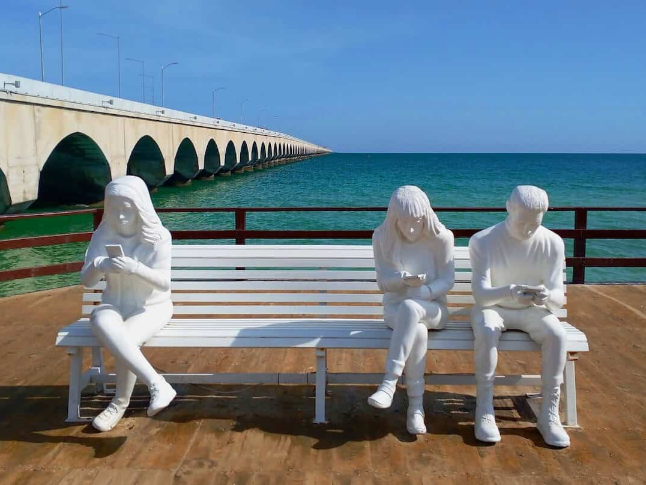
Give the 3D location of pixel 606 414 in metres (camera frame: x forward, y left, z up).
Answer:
(3.62, -1.71, -1.03)

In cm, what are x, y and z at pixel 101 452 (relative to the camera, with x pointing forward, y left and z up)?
(315, 116, -110)

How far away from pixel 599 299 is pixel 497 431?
11.9ft

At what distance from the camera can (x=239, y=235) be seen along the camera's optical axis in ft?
21.4

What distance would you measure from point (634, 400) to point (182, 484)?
2.82m

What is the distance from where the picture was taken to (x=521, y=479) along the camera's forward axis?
113 inches

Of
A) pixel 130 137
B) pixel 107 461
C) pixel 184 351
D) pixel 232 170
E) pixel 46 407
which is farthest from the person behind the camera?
pixel 232 170

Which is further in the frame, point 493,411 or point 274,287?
point 274,287

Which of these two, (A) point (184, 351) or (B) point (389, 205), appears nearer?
(B) point (389, 205)

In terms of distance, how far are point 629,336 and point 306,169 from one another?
7290cm

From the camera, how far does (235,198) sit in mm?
32692

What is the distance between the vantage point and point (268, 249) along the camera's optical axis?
434cm

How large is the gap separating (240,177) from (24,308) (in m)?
48.3

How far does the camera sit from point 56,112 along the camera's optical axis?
1860 cm

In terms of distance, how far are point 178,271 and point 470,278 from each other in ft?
6.57

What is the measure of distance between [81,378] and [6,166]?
1403 centimetres

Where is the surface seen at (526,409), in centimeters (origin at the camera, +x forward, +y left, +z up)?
(373, -126, -103)

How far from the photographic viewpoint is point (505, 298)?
339cm

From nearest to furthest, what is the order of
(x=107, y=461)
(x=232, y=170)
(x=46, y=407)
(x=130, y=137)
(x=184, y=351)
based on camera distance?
(x=107, y=461)
(x=46, y=407)
(x=184, y=351)
(x=130, y=137)
(x=232, y=170)

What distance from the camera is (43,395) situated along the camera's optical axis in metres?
3.95

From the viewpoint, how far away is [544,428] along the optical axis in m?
3.28

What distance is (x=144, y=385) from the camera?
4.09m
